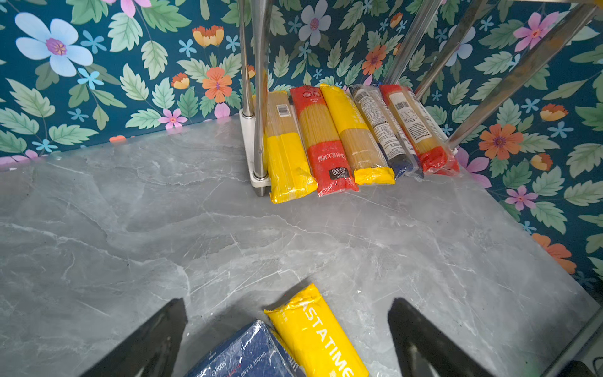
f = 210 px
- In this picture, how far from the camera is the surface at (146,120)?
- about 0.498 metres
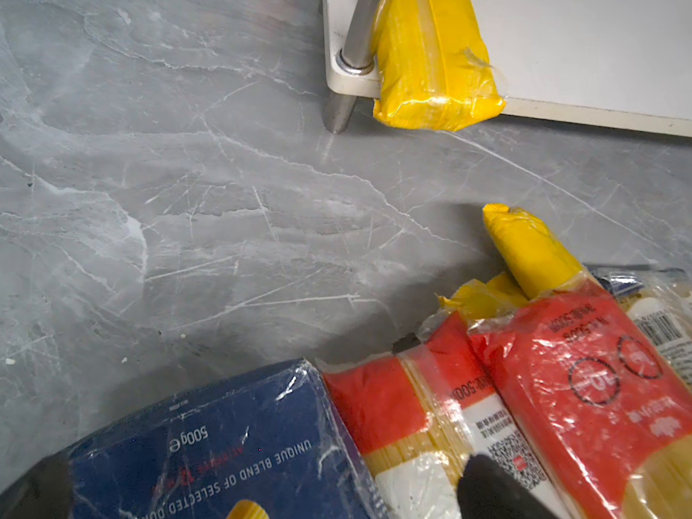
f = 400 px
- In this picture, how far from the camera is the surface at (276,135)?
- about 0.354 metres
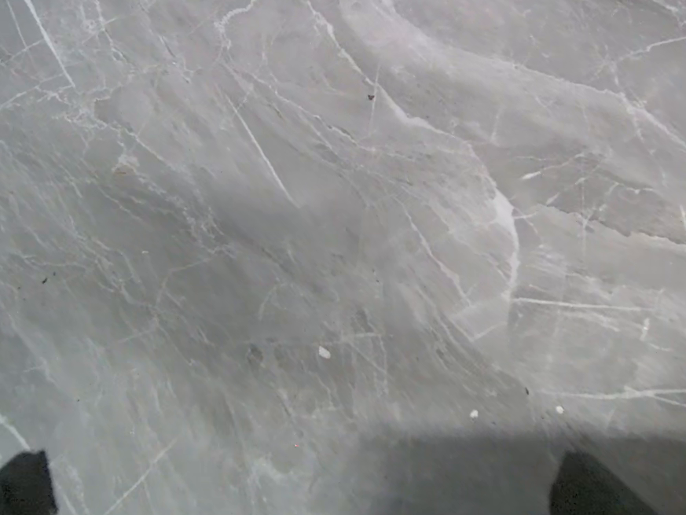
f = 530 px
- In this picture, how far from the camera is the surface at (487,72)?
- about 0.295 metres
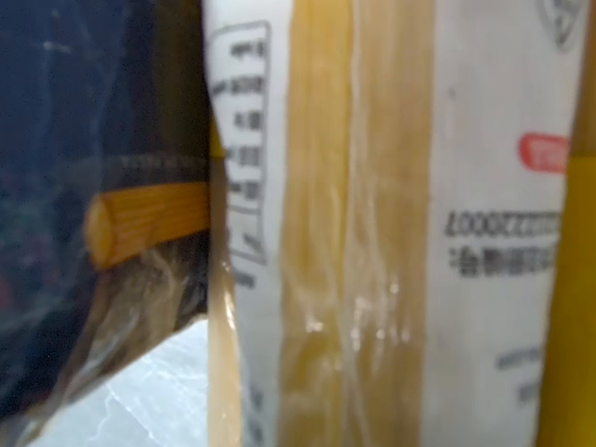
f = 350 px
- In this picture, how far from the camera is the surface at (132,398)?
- about 0.146 metres
